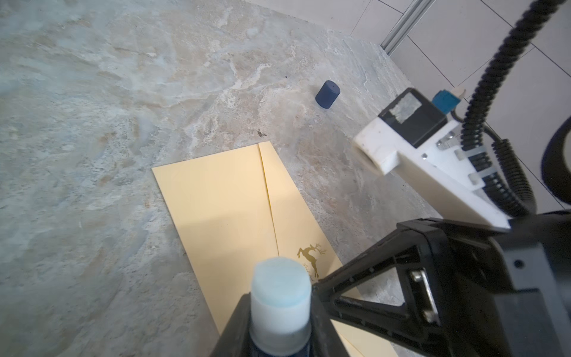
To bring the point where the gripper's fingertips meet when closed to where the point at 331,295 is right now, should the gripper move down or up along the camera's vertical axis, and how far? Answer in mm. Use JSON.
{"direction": "down", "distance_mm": 19}

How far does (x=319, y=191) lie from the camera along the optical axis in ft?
0.68

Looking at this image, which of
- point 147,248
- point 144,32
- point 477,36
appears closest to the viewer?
point 147,248

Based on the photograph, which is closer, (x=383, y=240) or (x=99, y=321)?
(x=99, y=321)

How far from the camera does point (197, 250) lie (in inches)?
5.32

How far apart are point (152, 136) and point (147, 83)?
58 mm

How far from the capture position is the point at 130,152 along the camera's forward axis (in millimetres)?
147

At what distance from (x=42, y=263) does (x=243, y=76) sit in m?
0.23

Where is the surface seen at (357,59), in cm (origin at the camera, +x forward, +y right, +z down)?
(43.8, 18.0, -26.9)

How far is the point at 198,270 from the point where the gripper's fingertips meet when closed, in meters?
0.06

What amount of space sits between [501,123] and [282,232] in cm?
60.8

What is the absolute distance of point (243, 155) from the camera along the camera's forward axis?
0.19m

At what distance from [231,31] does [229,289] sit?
30.9cm

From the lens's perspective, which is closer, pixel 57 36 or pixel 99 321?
pixel 99 321

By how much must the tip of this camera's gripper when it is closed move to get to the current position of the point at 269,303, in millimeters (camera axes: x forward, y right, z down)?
(-27, -1, -16)

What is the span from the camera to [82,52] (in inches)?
6.69

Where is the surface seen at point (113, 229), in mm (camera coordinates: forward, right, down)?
(122, -100, 22)

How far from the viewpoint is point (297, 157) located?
0.22 m

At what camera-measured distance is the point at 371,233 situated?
210 mm

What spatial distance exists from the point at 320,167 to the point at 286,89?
12.0 centimetres

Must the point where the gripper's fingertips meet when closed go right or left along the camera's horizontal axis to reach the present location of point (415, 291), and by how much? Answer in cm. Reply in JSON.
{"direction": "right", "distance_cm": 8.4}

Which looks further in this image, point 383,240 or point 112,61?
point 112,61

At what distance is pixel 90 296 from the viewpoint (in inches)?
4.13

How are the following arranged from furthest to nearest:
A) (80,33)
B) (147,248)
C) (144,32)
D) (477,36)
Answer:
1. (477,36)
2. (144,32)
3. (80,33)
4. (147,248)

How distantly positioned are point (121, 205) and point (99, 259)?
0.03 m

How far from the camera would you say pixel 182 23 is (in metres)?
0.24

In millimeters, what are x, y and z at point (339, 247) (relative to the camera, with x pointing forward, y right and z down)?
(186, 59, 50)
